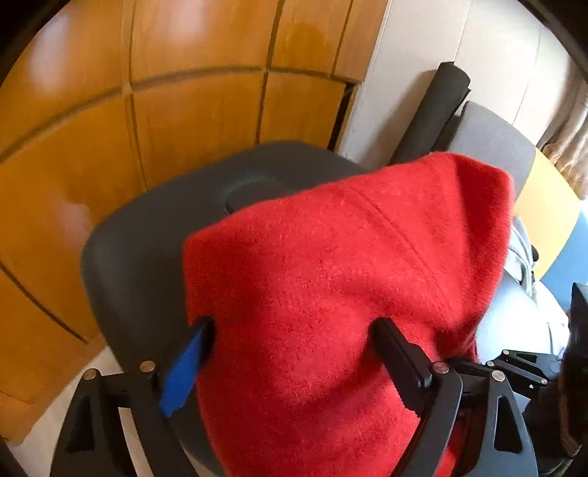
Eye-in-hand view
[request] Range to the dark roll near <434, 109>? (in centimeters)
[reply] 69.6 cm
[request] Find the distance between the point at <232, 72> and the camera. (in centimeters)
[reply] 44.8 cm
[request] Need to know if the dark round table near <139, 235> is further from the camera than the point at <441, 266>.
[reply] yes
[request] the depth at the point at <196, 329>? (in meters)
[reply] 0.097 m
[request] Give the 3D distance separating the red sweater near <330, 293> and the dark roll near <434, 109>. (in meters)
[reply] 1.081 m
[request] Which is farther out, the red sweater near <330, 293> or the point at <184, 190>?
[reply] the point at <184, 190>
